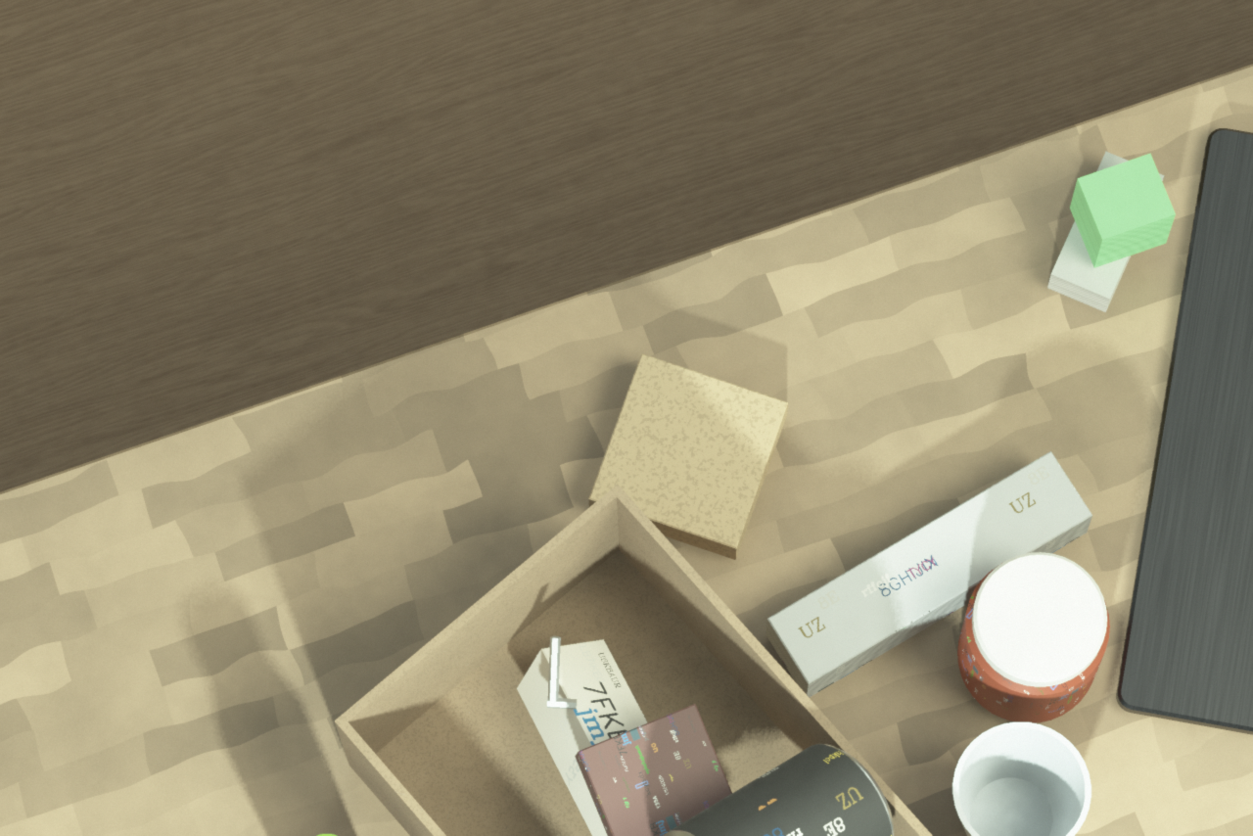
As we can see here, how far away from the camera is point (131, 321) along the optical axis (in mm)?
3638

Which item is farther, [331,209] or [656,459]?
[331,209]

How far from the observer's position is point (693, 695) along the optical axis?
260.4cm

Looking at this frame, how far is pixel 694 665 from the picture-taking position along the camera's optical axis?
2.609 m

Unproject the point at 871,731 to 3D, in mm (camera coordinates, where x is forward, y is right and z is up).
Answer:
(2600, 137, -176)

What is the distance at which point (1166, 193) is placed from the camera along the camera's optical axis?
102.42 inches

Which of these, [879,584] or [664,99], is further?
[664,99]

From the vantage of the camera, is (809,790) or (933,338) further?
(933,338)

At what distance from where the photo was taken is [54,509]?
264.0cm

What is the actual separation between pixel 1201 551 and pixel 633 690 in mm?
329

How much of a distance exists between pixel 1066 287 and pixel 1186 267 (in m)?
0.071

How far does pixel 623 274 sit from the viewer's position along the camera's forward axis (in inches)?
143.49

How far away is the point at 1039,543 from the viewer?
258.7 centimetres

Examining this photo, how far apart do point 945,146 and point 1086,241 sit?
103.6cm

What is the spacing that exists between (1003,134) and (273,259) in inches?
23.03

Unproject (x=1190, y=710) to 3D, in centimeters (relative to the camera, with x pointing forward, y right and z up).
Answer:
(259.0, 31.5, -16.3)

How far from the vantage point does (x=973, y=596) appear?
2.537 meters

